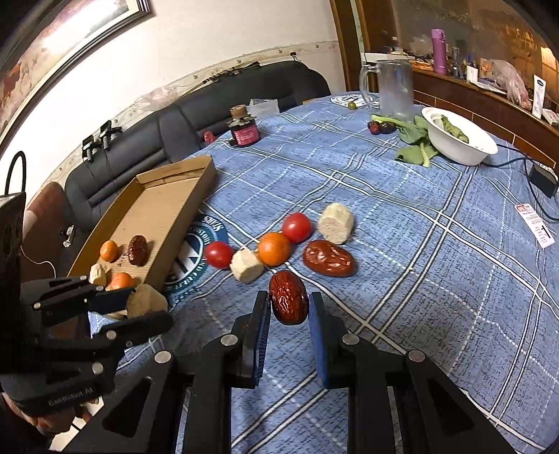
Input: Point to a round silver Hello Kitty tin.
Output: I can't find the round silver Hello Kitty tin in this picture.
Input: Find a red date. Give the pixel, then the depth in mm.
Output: column 289, row 297, 114 millimeters
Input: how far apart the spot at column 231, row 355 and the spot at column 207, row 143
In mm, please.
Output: 945 millimeters
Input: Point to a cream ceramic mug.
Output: This photo doesn't show any cream ceramic mug.
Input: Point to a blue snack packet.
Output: I don't see a blue snack packet.
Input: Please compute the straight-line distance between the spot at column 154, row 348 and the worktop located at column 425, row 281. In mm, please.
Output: 274 millimeters
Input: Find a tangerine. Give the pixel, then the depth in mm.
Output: column 273, row 249, 204 millimeters
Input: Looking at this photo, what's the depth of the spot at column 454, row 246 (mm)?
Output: 181 millimeters
